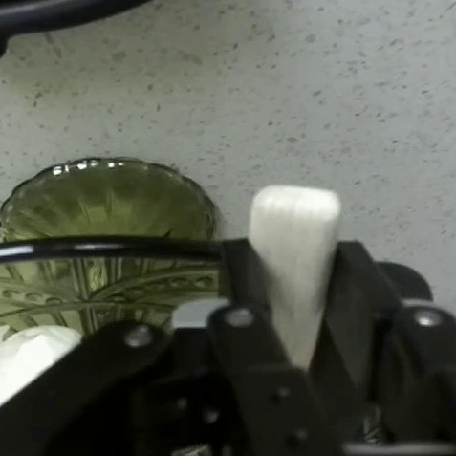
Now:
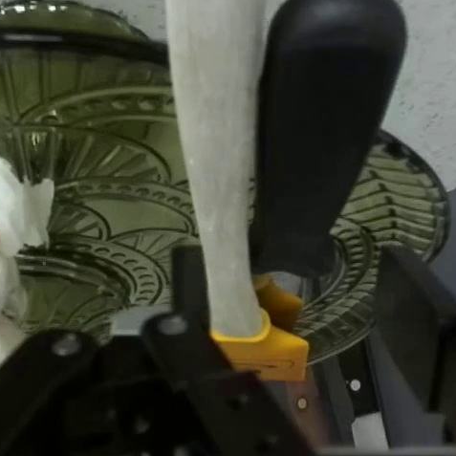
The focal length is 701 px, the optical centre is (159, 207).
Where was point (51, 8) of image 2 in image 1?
[110, 164]
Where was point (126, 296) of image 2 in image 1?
hidden
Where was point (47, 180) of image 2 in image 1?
hidden
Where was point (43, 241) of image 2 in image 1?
hidden
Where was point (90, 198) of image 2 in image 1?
hidden
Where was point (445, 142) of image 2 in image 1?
out of view
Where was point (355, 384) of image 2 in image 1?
out of view
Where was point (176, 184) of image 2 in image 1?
hidden
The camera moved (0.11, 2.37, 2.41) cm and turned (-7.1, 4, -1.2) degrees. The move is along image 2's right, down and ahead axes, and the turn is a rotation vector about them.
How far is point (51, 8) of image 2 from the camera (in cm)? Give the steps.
In image 1: (110, 164)
Lens distortion: small
Corrected for the turn = (110, 164) rotated by (7.1, -4, 1.2) degrees = (61, 73)
Disparity in y = 73 - 8 = 65 px
Pixels from centre = 73 - 207 = -134 px
Depth = (focal length * move down - pixels from centre * move ahead) / disparity = (701 * 2.37 - (-134) * 2.41) / 65 = (1661.37 - (-322.94)) / 65 = 1984.31 / 65 = 30.5 cm
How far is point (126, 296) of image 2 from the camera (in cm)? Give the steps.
In image 1: hidden, so can't triangulate
Estimated depth ~ 29.0 cm
